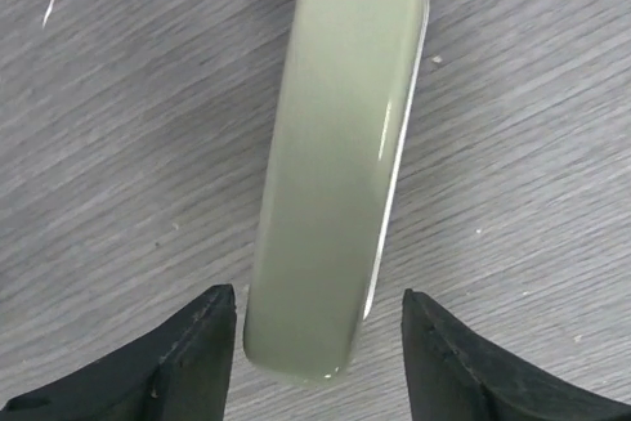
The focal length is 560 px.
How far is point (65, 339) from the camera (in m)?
0.200
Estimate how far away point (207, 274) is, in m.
0.185
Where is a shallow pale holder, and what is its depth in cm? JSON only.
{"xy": [361, 3], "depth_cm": 11.9}
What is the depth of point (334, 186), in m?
0.124
